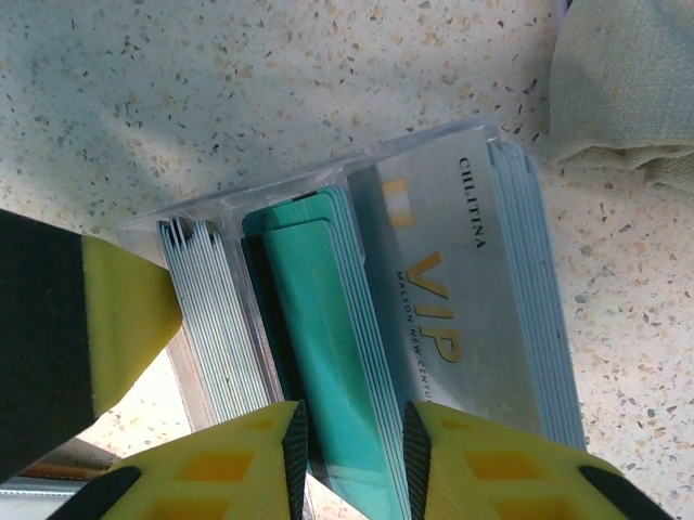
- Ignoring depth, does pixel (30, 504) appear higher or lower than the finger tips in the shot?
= lower
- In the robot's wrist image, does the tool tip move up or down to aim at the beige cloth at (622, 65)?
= up
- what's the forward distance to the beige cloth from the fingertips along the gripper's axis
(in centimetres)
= 4.0
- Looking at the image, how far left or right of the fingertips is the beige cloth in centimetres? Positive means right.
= 6.2
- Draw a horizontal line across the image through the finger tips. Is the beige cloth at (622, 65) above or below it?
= above
